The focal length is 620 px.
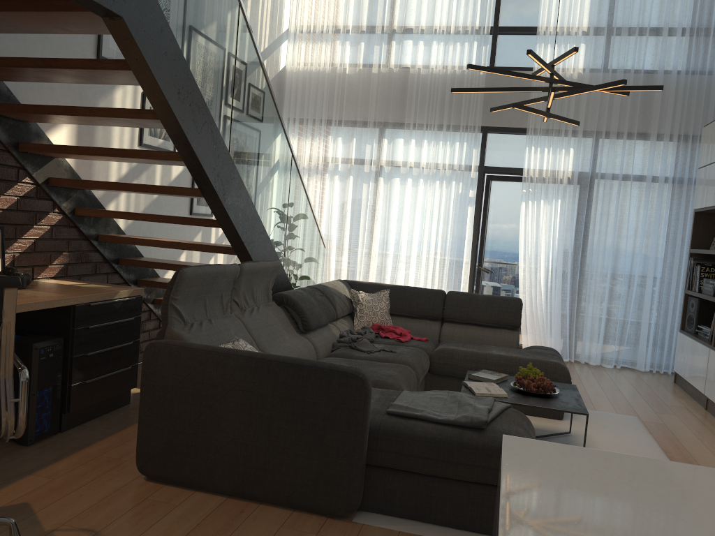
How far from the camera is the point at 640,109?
6466 mm

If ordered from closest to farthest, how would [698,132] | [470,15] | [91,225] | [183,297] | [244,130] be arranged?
[183,297], [244,130], [91,225], [698,132], [470,15]

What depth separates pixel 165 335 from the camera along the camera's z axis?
2.90m

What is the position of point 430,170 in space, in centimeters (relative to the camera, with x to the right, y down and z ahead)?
(81, -108, 688)

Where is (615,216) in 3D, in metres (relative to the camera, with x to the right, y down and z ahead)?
(2.68, -0.54, 6.44)

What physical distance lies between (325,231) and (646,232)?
3472 millimetres

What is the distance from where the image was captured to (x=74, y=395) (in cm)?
336

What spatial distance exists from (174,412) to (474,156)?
4.87m

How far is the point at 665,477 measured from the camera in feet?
3.57

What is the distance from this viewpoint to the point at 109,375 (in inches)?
144

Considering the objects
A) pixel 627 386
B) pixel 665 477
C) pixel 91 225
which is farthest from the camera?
pixel 627 386

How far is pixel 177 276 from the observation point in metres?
2.87

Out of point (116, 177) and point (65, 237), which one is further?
point (116, 177)

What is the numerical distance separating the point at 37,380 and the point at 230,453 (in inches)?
45.7

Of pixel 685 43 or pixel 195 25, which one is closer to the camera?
pixel 195 25

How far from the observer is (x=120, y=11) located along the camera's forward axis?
97.9 inches

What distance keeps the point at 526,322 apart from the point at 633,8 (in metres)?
3.40

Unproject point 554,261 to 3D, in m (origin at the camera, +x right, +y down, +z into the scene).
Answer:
(2.08, -0.07, 6.53)

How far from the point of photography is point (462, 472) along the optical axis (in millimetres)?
2579

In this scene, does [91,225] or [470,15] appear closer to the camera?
[91,225]

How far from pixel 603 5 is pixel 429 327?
386 centimetres

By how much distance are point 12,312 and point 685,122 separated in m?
6.44

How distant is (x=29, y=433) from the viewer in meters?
3.12
